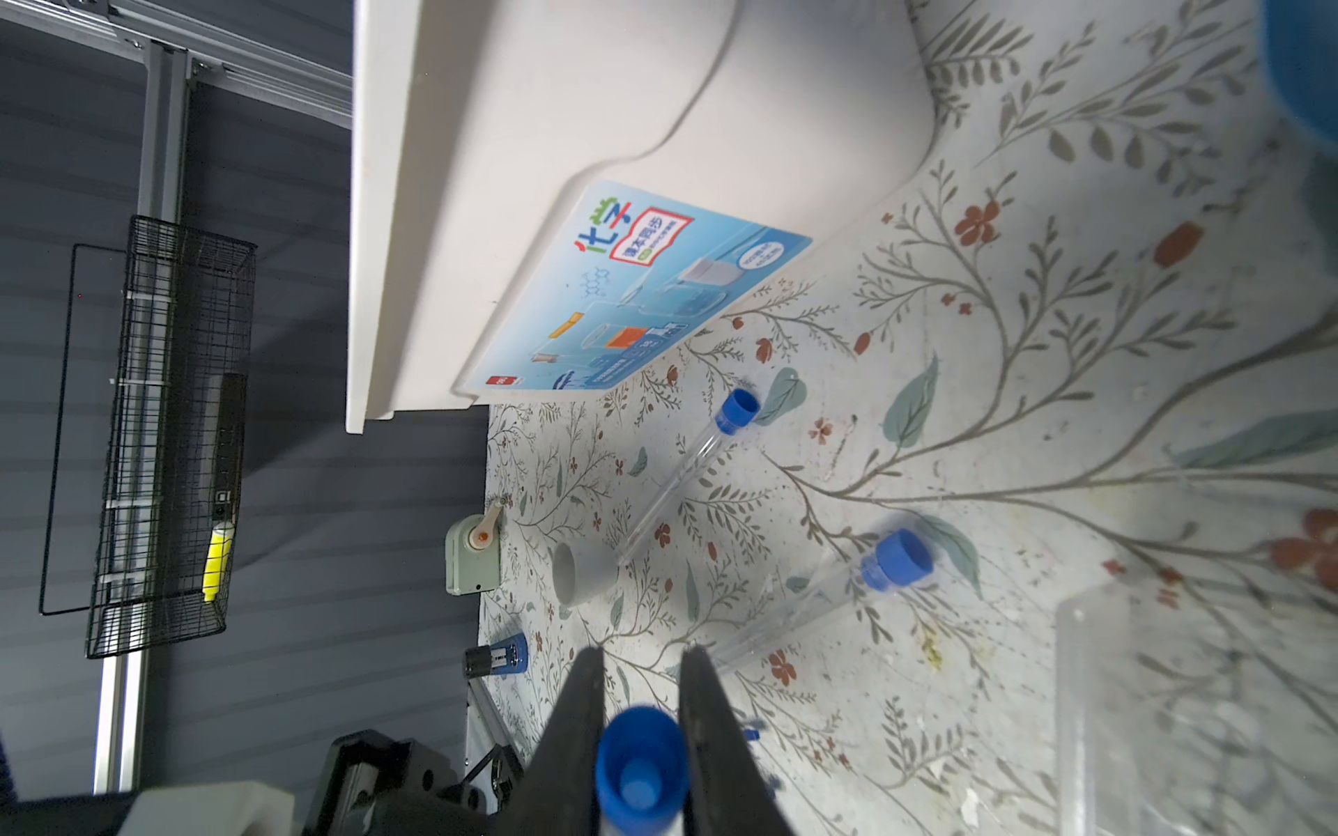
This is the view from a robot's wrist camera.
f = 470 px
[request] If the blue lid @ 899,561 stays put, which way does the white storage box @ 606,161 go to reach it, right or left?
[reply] right
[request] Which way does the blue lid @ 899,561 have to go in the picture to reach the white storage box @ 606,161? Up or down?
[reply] up
